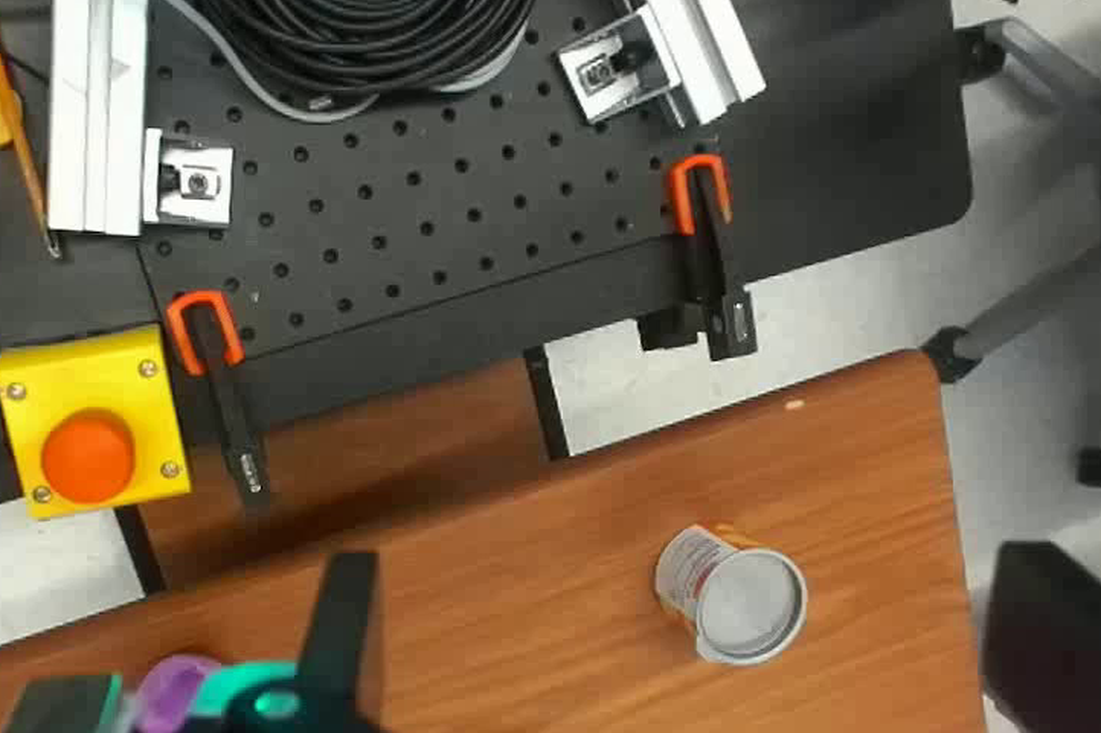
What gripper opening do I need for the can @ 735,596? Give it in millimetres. It measures about 61 millimetres.
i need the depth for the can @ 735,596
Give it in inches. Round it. Its depth is about 22 inches.
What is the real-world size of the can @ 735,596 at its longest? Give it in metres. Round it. It's about 0.09 metres long.
